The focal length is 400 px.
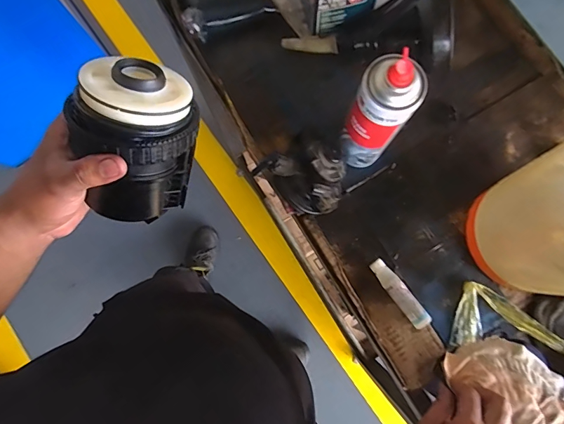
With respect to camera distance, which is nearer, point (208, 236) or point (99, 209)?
point (99, 209)

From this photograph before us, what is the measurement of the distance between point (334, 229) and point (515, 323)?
0.28 meters

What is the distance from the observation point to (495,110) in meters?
0.62

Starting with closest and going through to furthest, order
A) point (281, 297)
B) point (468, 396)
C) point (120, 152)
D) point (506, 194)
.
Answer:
point (120, 152) < point (468, 396) < point (506, 194) < point (281, 297)

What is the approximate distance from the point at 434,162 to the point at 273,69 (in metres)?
0.29

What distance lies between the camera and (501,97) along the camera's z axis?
62.3 cm

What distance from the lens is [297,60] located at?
25.12 inches

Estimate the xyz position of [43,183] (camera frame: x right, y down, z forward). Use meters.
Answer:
(-0.179, -0.021, 0.298)

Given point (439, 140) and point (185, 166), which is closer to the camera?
point (185, 166)

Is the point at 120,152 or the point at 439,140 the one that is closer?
the point at 120,152

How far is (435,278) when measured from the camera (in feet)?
1.85

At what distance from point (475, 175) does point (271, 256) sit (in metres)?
0.90

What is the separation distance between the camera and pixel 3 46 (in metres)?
0.90

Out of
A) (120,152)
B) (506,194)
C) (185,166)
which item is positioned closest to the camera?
(120,152)

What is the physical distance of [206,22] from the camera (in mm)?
620

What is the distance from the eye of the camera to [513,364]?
1.527 feet

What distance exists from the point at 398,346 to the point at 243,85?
0.46m

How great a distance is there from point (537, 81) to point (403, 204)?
0.969 ft

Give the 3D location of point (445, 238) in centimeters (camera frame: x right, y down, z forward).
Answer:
(23.8, 3.8, 57.6)

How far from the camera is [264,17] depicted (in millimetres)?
642

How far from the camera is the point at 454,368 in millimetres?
467

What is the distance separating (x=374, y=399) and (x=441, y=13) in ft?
3.59

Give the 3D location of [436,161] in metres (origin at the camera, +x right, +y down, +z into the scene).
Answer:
(0.233, -0.077, 0.597)
